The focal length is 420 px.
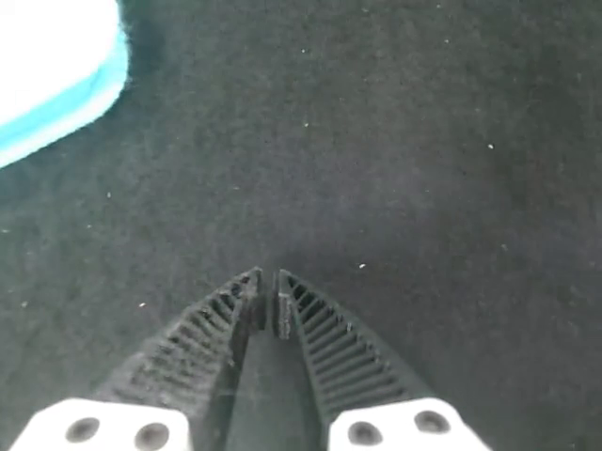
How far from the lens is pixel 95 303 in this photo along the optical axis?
135 millimetres

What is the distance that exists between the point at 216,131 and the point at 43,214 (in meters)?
0.061

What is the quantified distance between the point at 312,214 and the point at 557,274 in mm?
85

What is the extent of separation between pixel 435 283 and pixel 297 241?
1.88 inches

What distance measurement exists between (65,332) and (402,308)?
10.8cm

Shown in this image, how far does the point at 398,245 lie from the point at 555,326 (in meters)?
0.059

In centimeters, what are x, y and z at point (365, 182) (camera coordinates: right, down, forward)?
(1.9, -1.5, 14.3)

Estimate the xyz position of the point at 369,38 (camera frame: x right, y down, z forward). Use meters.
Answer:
(0.021, -0.065, 0.147)

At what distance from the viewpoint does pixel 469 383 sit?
13.5 cm

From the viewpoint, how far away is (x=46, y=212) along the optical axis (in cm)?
13.7

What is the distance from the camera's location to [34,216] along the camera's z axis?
13.6 centimetres

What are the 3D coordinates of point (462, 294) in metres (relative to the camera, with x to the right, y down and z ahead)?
(0.051, 0.023, 0.141)

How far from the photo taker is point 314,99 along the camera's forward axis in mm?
145

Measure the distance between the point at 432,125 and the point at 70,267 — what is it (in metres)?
0.128

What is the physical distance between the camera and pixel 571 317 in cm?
14.2

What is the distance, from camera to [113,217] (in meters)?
0.138

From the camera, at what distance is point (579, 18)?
5.96 inches

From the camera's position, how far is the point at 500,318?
141mm
